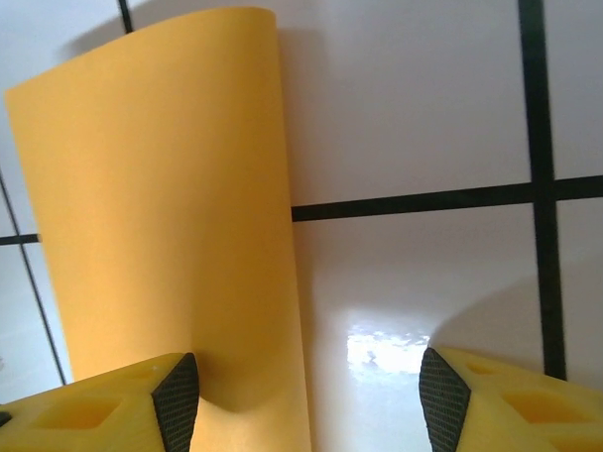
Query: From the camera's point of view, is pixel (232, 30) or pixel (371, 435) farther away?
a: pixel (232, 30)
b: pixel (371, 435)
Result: b
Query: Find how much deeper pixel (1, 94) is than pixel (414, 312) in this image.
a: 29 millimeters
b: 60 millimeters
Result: b
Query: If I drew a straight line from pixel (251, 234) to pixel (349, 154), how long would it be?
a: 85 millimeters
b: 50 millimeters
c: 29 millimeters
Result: c
